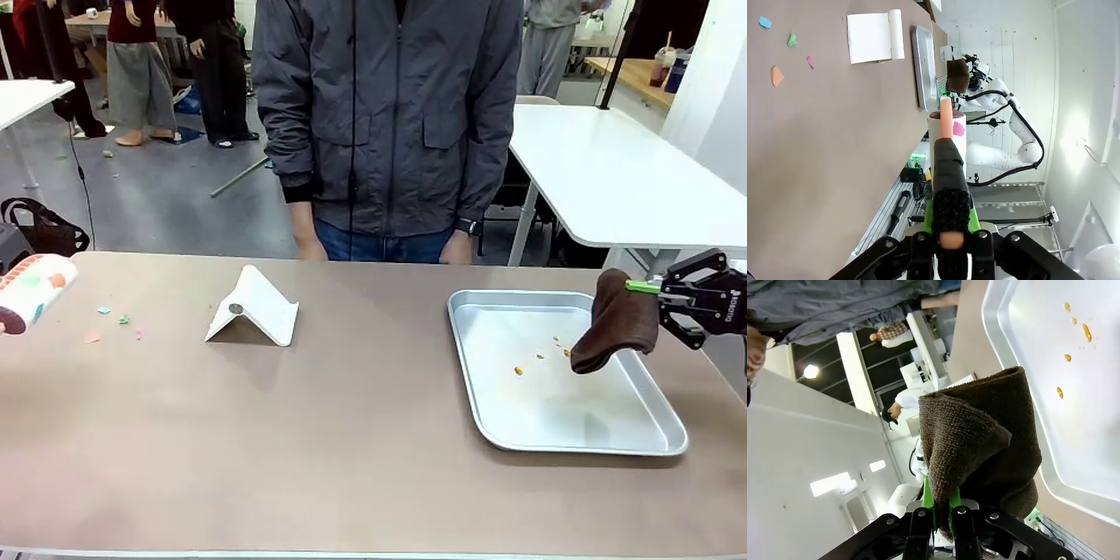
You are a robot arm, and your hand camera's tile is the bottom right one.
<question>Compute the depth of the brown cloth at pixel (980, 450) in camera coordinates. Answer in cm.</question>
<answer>11.7 cm.</answer>
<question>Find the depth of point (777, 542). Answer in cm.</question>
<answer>126.0 cm.</answer>
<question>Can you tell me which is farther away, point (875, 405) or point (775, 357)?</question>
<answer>Point (875, 405).</answer>
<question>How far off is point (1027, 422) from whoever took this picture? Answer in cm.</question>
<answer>13.1 cm.</answer>
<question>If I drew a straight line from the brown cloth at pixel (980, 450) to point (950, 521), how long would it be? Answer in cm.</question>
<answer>4.3 cm.</answer>
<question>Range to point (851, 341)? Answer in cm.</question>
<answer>627.8 cm.</answer>
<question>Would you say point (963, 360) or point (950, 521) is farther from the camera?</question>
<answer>Point (963, 360).</answer>
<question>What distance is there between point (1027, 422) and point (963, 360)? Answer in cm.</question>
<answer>62.8 cm.</answer>
